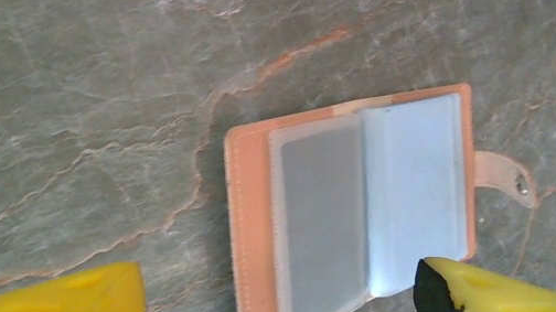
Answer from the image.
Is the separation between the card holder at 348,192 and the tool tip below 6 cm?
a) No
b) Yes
a) No
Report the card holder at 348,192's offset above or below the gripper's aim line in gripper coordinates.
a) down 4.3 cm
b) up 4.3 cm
a) down 4.3 cm
